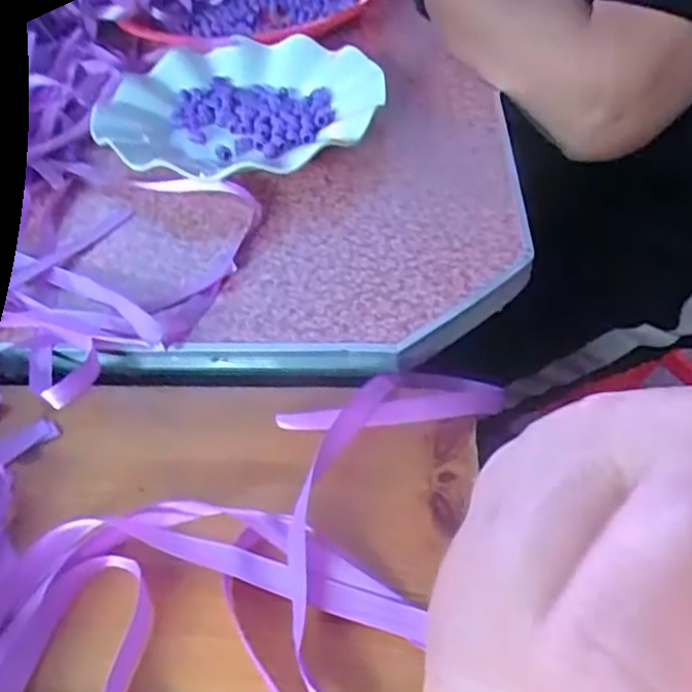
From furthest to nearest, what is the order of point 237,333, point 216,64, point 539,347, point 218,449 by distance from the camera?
point 539,347
point 216,64
point 237,333
point 218,449

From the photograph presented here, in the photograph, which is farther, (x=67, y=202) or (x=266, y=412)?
(x=67, y=202)

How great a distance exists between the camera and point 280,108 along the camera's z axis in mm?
478

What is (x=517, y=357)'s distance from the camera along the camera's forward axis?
0.681 metres

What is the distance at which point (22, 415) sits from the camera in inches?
12.16

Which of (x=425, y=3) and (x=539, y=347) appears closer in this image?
(x=425, y=3)

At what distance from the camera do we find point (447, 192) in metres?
0.411

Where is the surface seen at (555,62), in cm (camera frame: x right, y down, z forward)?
(14.0, -18.9, 46.8)

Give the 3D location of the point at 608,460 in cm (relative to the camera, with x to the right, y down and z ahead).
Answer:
(3.6, 1.6, 9.7)

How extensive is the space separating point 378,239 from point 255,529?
0.622 ft

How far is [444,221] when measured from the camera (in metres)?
0.391

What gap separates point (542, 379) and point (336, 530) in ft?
1.566

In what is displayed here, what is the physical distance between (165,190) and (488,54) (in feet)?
0.795

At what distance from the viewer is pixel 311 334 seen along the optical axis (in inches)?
13.06

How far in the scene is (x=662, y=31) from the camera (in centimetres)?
43.4

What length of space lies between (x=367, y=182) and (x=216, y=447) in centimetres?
20.6

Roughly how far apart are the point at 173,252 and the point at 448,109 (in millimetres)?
228

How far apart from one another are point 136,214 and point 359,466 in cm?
23.0

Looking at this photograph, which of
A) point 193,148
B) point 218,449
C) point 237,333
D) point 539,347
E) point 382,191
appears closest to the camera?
point 218,449

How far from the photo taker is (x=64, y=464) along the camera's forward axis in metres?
0.288

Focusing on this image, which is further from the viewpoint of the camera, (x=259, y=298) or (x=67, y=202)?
(x=67, y=202)

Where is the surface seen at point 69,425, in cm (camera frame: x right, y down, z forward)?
(-11.8, 3.4, 30.1)

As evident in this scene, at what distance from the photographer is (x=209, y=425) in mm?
297
